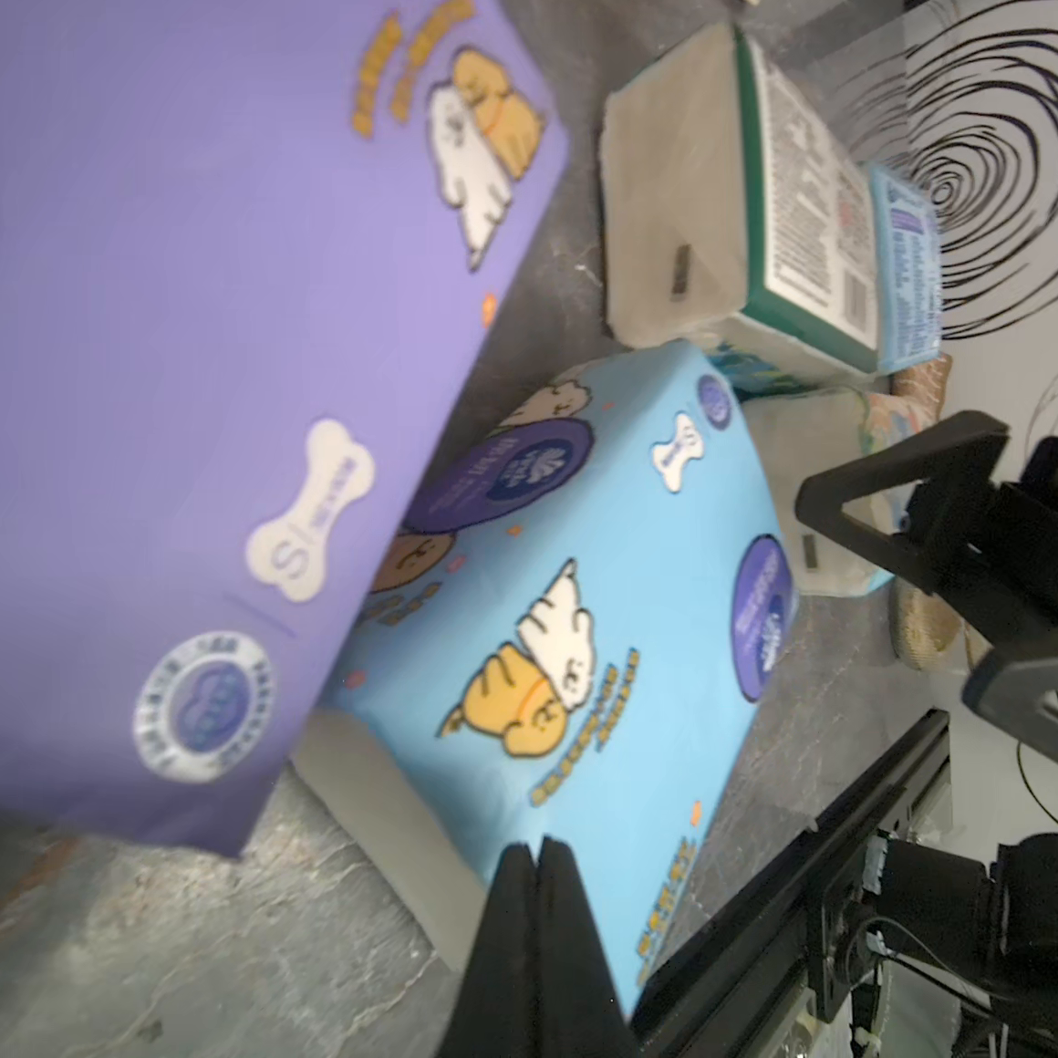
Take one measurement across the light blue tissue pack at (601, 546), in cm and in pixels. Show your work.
Physical size: about 13.0 cm
Edges: (473, 871), (682, 342)
Apparent size = sqrt((682 - 473)^2 + (871 - 342)^2) = 569 px
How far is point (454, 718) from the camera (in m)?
0.098
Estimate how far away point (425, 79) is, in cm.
9.5
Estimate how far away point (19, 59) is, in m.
0.059
